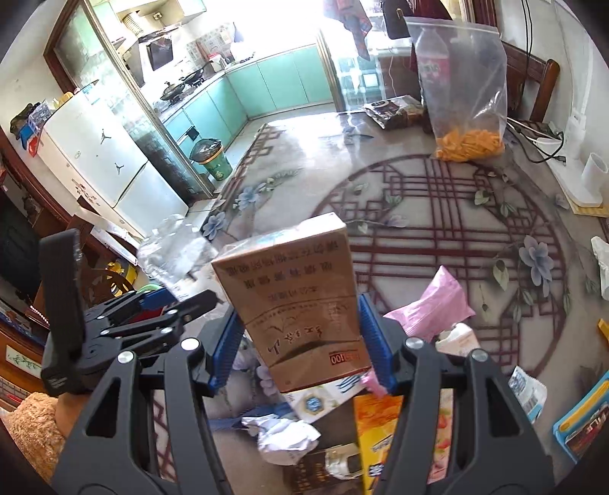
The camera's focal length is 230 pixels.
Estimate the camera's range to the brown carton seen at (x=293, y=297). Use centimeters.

Seen from the camera, the brown carton seen at (x=293, y=297) lies at a depth of 10.3 cm.

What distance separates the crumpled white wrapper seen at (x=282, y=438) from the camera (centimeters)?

Seen from the camera, the crumpled white wrapper seen at (x=282, y=438) lies at a depth of 16.0 cm.

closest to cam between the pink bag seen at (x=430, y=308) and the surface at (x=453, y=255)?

Of the pink bag seen at (x=430, y=308) and the surface at (x=453, y=255), the lower depth value goes to the pink bag seen at (x=430, y=308).

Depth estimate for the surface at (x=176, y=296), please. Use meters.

Along the camera's viewing axis, the surface at (x=176, y=296) is 0.180 m out.

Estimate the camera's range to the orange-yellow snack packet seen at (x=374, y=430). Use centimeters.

From the viewpoint of this photo, the orange-yellow snack packet seen at (x=374, y=430) is 15.4 cm away.

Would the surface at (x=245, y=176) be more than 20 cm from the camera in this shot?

yes

